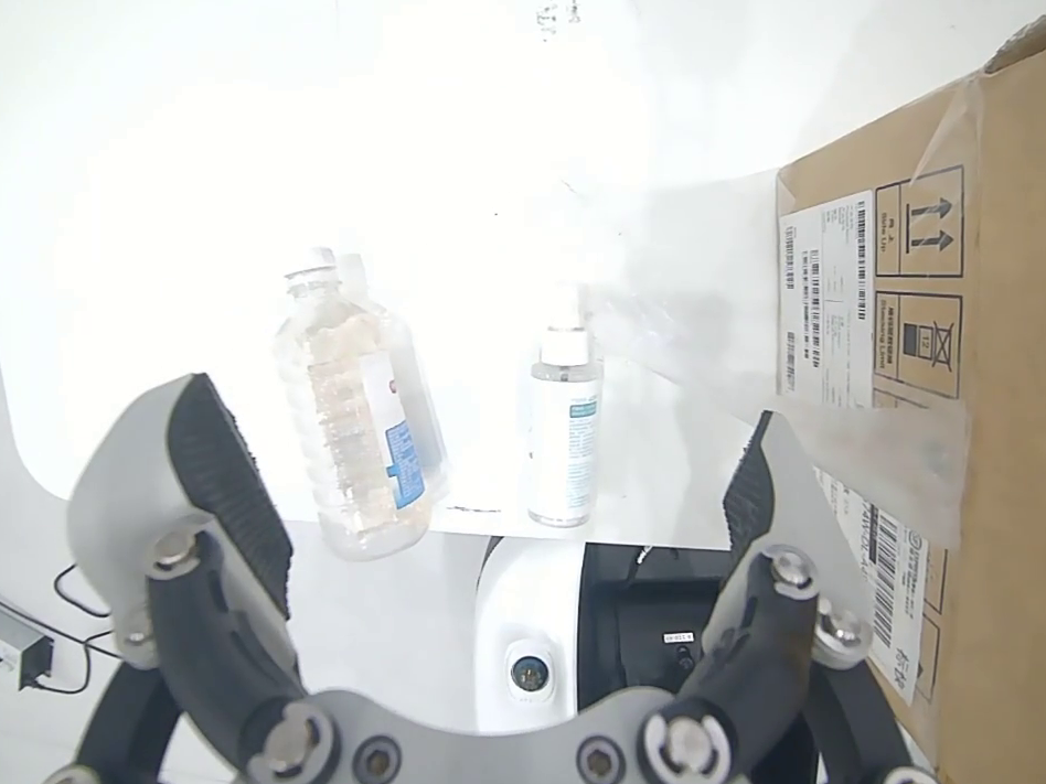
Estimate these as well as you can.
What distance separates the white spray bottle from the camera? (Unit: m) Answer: 0.300 m
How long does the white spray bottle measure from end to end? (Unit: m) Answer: 0.143 m
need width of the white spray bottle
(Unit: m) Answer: 0.041 m
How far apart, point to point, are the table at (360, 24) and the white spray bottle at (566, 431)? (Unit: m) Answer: 0.268 m
